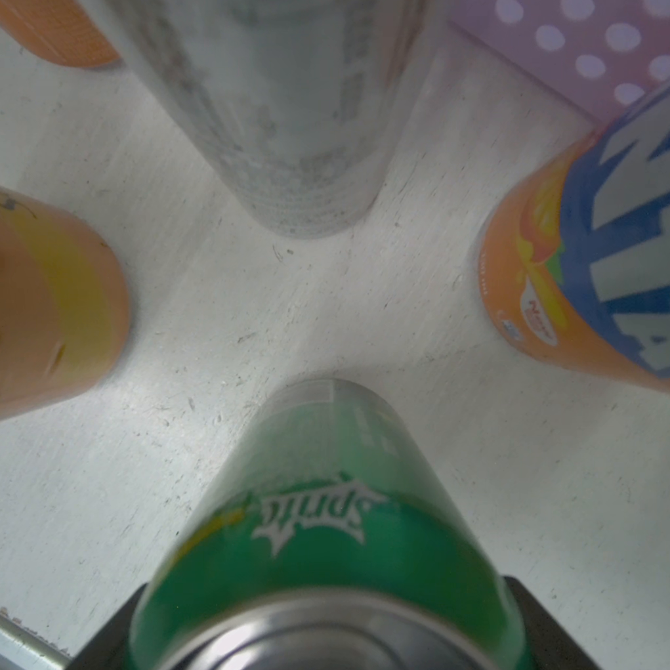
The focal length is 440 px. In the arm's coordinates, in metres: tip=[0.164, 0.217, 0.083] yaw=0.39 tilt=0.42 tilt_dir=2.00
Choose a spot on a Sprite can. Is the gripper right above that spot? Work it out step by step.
Sprite can: pixel (324, 546)
Going straight down, the gripper lands at: (303, 476)
Error right in the picture ≈ 0.003 m
Error up in the picture ≈ 0.027 m, after correcting for the viewing angle (in raw pixels, the point is below the landing spot)
Picture right, in the arm's axes = (cos(yaw), sin(yaw)) = (cos(0.39), sin(0.39)) = (0.925, 0.380)
Picture up, in the arm's axes = (-sin(yaw), cos(yaw)) = (-0.380, 0.925)
Move = error right × picture right + error up × picture up = 0.003 × (0.925, 0.380) + 0.027 × (-0.380, 0.925) = (-0.007, 0.026) m
New position = tip + move = (0.164, 0.217) + (-0.007, 0.026) = (0.157, 0.243) m
Distance to move = √((-0.007)² + 0.026²) = 0.027 m
Lined up (within 0.02 m)? 0.027 ≥ 0.02, so no
